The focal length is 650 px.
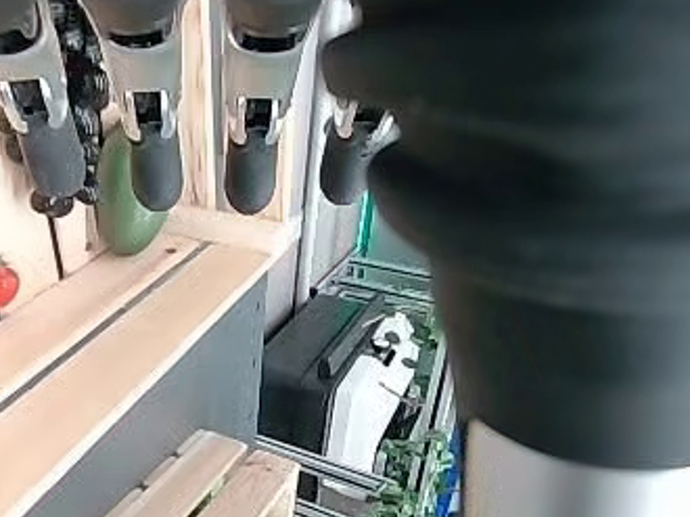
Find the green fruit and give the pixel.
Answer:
(120,206)

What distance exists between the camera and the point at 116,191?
458 mm

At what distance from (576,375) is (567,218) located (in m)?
0.017

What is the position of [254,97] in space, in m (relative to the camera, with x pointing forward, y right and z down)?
(0.168, -0.023, -0.038)

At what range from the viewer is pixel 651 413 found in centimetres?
7.1

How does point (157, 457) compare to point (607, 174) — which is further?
point (157, 457)

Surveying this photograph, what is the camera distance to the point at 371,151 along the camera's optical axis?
6.77 inches

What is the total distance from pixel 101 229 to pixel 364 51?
17.60 inches

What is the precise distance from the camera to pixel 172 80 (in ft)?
0.543

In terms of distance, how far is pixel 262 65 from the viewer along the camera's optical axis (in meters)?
0.159

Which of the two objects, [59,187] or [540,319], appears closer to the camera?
[540,319]

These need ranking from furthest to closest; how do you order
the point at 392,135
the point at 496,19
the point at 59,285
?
the point at 59,285, the point at 392,135, the point at 496,19

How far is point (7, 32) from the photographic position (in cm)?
12.5

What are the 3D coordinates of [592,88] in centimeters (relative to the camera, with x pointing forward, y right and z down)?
(6.0, 1.9, -1.3)

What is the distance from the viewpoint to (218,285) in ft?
1.598

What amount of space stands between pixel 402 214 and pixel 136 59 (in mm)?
101

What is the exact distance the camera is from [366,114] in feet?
0.522
